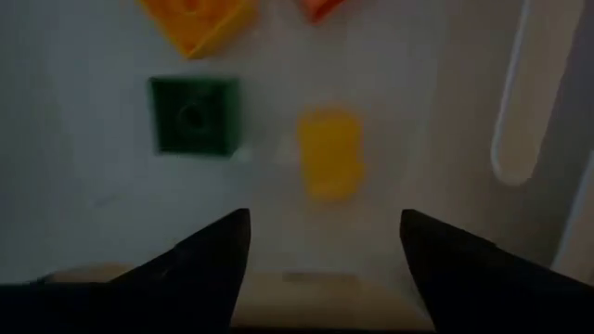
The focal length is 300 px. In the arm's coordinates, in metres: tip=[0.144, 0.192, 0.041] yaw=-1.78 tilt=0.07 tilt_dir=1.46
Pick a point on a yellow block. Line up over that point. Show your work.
Yellow block: pixel (329, 152)
Where the gripper would land: (328, 196)
Error right in the image ≈ -0.001 m
Error up in the image ≈ 0.019 m
Image right, in the arm's axes = (cos(yaw), sin(yaw)) = (cos(-1.78), sin(-1.78)) = (-0.208, -0.978)
Image up, in the arm's axes = (-sin(yaw), cos(yaw)) = (0.978, -0.208)
Move = error right × image right + error up × image up = -0.001 × (-0.208, -0.978) + 0.019 × (0.978, -0.208) = (0.019, -0.003) m
Target = tip + move = (0.144, 0.192) + (0.019, -0.003) = (0.163, 0.189) m
Length of the move = √(0.019² + (-0.003)²) = 0.019 m
Lined up before moving (within 0.02 m)? 0.019 < 0.02, so yes
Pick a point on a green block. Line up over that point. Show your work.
Green block: pixel (193, 113)
Where the gripper would land: (328, 196)
Error right in the image ≈ -0.059 m
Error up in the image ≈ 0.031 m
Image right, in the arm's axes = (cos(yaw), sin(yaw)) = (cos(-1.78), sin(-1.78)) = (-0.208, -0.978)
Image up, in the arm's axes = (-sin(yaw), cos(yaw)) = (0.978, -0.208)
Move = error right × image right + error up × image up = -0.059 × (-0.208, -0.978) + 0.031 × (0.978, -0.208) = (0.043, 0.051) m
Target = tip + move = (0.144, 0.192) + (0.043, 0.051) = (0.187, 0.243) m
Length of the move = √(0.043² + 0.051²) = 0.067 m
Lined up before moving (within 0.02 m)? 0.067 ≥ 0.02, so no
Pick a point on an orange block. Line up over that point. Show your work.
Orange block: pixel (194, 19)
Where the gripper would land: (328, 196)
Error right in the image ≈ -0.056 m
Error up in the image ≈ 0.069 m
Image right, in the arm's axes = (cos(yaw), sin(yaw)) = (cos(-1.78), sin(-1.78)) = (-0.208, -0.978)
Image up, in the arm's axes = (-sin(yaw), cos(yaw)) = (0.978, -0.208)
Move = error right × image right + error up × image up = -0.056 × (-0.208, -0.978) + 0.069 × (0.978, -0.208) = (0.079, 0.040) m
Target = tip + move = (0.144, 0.192) + (0.079, 0.040) = (0.223, 0.232) m
Length of the move = √(0.079² + 0.040²) = 0.089 m
Lined up before moving (within 0.02 m)? 0.089 ≥ 0.02, so no
